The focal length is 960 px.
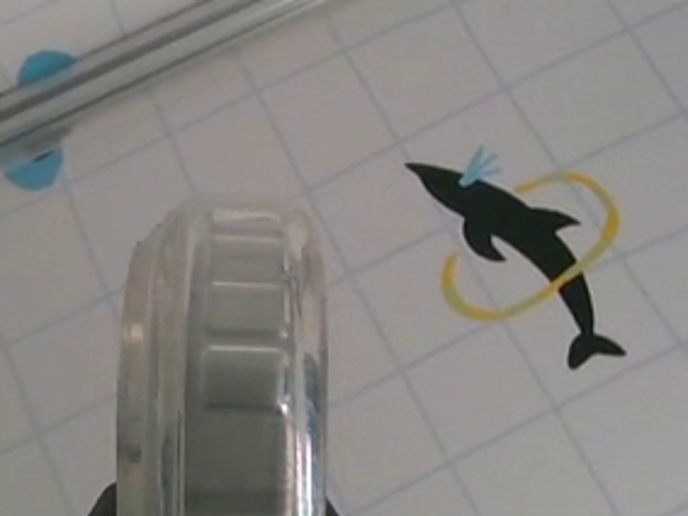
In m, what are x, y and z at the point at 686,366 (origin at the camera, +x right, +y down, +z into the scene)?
(0.220, 0.069, 0.667)

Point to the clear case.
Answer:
[224, 417]

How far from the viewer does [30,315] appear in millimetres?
666

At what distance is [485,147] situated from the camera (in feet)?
2.330

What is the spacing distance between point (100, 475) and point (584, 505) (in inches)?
12.32

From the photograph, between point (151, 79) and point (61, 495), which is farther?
point (151, 79)

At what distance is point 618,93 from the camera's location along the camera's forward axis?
72.4 cm

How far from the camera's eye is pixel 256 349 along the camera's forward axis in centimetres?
7.4

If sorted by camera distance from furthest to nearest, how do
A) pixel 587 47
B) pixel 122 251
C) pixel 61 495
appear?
pixel 587 47 > pixel 122 251 > pixel 61 495

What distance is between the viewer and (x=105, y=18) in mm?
670

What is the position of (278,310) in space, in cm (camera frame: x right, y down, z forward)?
(-0.5, 0.4, 7.6)

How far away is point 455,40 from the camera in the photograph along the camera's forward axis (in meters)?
0.736

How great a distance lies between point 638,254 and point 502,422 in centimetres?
15.1

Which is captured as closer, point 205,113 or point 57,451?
point 57,451

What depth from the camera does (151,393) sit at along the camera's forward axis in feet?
0.245

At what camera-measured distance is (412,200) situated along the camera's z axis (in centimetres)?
69.7

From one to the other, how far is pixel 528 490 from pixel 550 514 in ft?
0.062

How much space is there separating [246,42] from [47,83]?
0.515ft
